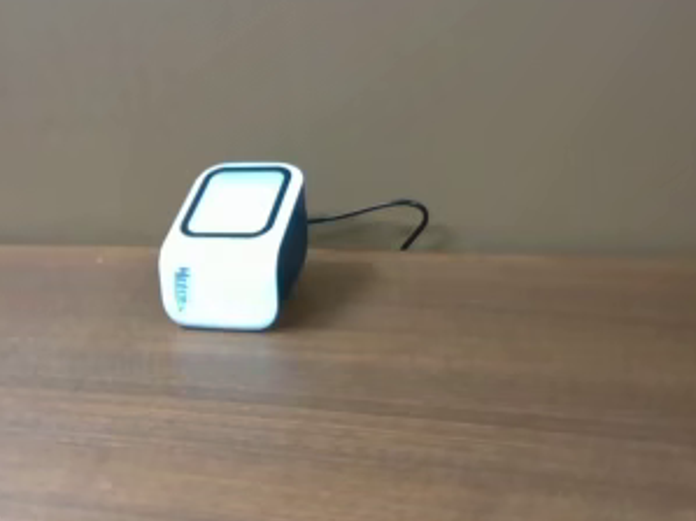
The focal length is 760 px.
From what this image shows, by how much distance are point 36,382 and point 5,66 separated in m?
0.325

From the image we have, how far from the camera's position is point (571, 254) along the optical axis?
1.991ft

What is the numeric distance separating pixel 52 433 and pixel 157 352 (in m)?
0.097

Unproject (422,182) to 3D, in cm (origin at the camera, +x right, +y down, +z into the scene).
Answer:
(6.1, -6.4, 62.4)

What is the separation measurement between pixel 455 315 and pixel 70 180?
0.392 m

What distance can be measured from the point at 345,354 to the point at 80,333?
20.4cm

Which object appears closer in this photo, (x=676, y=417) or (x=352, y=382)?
(x=676, y=417)

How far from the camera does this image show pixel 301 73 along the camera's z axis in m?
0.610

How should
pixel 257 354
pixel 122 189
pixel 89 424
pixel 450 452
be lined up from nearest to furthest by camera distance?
pixel 450 452
pixel 89 424
pixel 257 354
pixel 122 189

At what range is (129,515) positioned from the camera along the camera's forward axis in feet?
1.214

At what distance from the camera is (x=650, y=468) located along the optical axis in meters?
0.375

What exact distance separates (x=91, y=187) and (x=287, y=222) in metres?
0.258

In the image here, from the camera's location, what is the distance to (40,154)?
0.698 meters

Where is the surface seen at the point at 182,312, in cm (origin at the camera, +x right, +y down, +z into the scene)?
(-11.9, 3.8, 53.9)

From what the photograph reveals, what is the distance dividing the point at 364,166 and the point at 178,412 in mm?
272

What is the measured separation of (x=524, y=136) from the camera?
0.589 meters

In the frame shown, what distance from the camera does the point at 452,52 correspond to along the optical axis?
57.6 centimetres

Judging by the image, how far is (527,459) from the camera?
0.387 metres

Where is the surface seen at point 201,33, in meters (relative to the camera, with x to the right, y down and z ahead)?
(-0.120, -0.185, 0.615)

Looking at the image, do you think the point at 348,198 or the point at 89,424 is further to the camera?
the point at 348,198

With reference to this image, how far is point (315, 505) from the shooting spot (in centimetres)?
36.7

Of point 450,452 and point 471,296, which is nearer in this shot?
point 450,452

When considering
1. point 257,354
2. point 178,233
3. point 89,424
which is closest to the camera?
point 89,424
